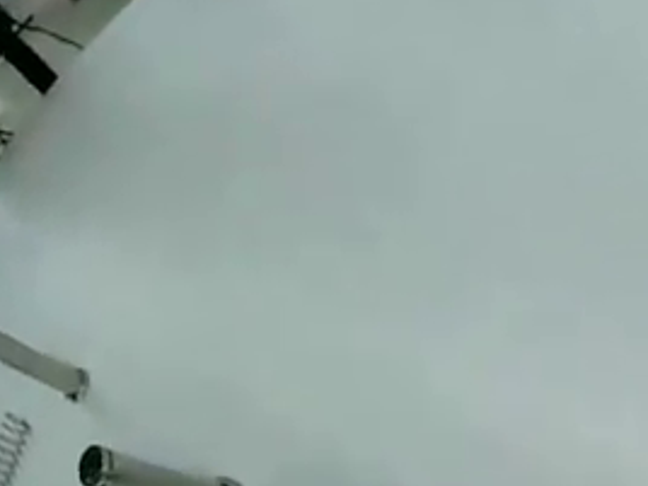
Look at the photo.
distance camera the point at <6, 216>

roughly 16.1 inches

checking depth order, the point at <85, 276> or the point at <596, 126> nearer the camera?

the point at <596, 126>

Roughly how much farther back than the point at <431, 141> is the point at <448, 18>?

roughly 2.1 inches

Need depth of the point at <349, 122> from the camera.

roughly 9.1 inches

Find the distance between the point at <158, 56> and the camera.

roughly 16.4 inches

